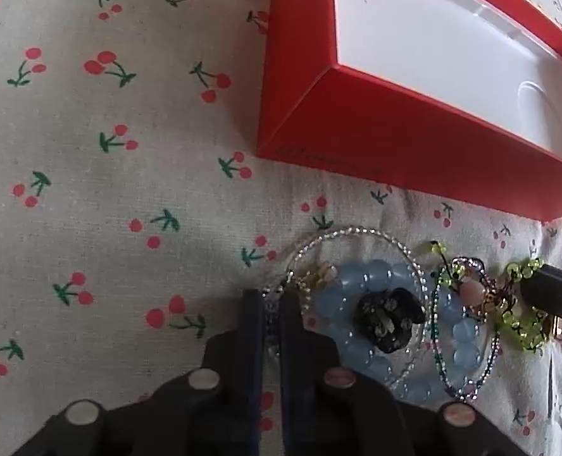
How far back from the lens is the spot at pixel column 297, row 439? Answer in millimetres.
Its depth is about 66 mm.

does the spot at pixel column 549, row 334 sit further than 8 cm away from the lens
Yes

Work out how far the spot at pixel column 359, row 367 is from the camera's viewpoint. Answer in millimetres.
Roughly 129 mm from the viewpoint.

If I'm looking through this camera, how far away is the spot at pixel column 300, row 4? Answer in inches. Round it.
Approximately 4 in.

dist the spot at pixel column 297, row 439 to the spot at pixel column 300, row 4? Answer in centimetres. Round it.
Around 12 cm.

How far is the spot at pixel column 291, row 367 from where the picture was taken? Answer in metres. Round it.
Its depth is about 0.08 m.

